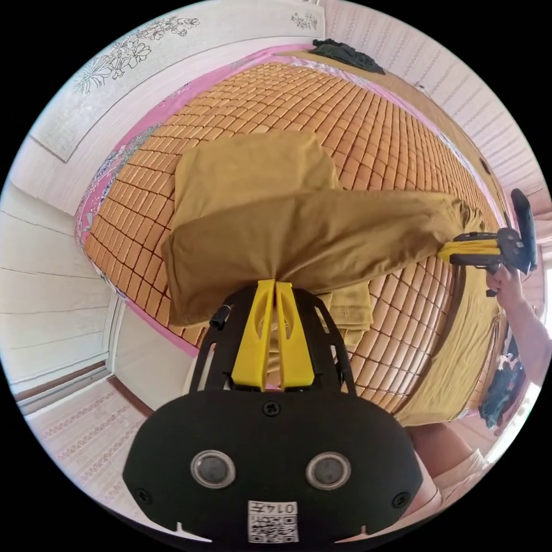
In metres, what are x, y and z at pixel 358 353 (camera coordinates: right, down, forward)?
(0.120, 0.109, 0.212)

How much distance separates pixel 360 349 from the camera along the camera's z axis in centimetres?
21.2

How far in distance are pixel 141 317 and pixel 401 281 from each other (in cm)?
43.0

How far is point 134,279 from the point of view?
0.674 ft

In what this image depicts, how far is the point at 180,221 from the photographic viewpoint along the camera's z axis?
0.203 meters

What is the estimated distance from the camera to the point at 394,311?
217 millimetres

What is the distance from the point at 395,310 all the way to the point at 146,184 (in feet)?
1.632

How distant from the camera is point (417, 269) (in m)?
0.223

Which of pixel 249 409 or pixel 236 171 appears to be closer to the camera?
pixel 249 409

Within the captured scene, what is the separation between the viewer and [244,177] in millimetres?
205

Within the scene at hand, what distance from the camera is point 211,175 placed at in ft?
0.663

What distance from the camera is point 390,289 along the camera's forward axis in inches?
8.61

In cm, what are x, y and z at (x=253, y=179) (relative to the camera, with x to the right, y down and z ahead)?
(-3.6, -14.6, 20.6)

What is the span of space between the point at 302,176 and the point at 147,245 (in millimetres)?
270

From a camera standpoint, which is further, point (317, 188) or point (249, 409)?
point (317, 188)

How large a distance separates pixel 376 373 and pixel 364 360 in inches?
1.51

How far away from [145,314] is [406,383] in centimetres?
47.9

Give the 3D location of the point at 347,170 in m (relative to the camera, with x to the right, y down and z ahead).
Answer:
(0.121, -0.194, 0.231)

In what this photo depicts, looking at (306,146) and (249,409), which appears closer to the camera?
(249,409)

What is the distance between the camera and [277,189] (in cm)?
20.8

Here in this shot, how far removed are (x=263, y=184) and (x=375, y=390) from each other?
375 millimetres
